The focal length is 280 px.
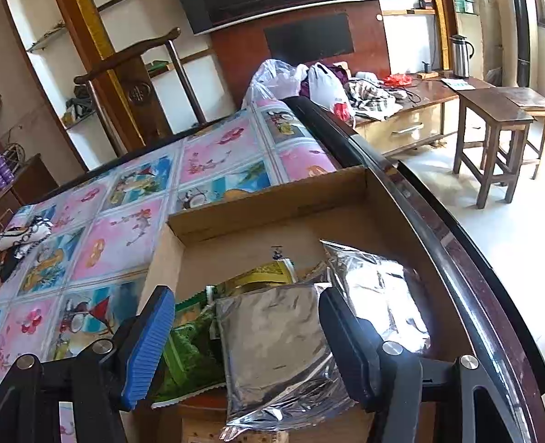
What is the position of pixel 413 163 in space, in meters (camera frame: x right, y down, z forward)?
(0.828, -0.330, 1.475)

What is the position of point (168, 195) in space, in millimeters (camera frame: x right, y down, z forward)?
(-146, -36, 378)

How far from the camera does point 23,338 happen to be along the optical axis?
229 mm

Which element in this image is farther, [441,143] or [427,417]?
[441,143]

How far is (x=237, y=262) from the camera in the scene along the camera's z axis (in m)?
0.251

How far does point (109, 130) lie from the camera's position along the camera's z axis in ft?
3.097

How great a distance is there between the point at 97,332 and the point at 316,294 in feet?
0.733

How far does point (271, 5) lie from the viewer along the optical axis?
1.112 m

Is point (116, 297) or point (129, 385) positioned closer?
point (129, 385)

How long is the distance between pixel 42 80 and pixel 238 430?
5.295 ft

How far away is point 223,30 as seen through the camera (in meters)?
1.214

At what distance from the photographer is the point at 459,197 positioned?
1214 mm

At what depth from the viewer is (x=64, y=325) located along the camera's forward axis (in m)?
0.237

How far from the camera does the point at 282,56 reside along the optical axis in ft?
4.506

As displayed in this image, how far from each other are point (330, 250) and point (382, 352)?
4.33 inches

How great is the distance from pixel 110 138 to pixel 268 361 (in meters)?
1.121

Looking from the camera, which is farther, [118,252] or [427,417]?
[118,252]

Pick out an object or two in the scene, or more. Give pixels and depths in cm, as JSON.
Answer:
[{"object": "silver foil pouch", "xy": [272, 351], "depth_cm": 13.0}]
